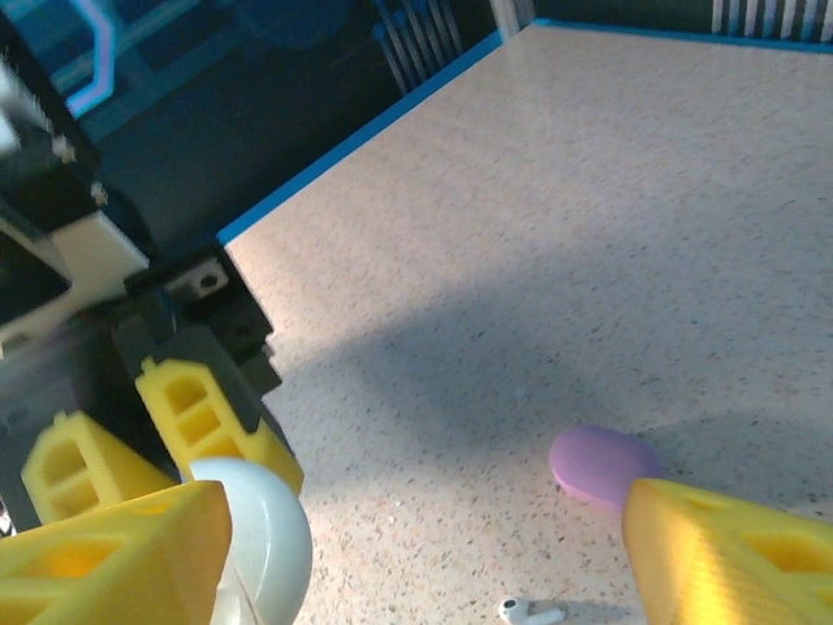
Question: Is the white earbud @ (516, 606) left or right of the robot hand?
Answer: Right

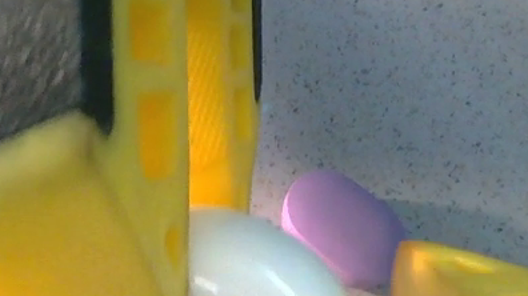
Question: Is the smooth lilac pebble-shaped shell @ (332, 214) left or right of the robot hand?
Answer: Right

